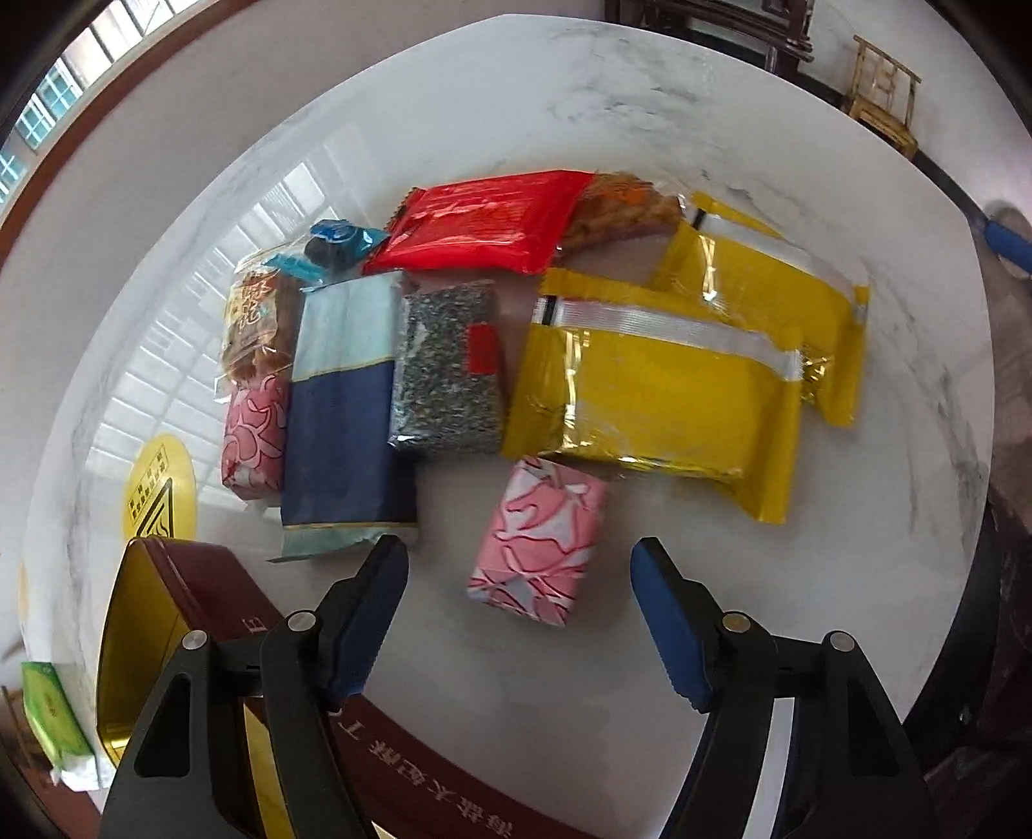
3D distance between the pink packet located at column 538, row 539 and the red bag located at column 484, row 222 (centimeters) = 11.8
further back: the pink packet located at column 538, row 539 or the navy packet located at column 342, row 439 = navy packet
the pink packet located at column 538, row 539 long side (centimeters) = 4.6
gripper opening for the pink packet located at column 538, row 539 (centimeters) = 3.0
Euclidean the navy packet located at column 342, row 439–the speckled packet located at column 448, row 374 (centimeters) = 4.6
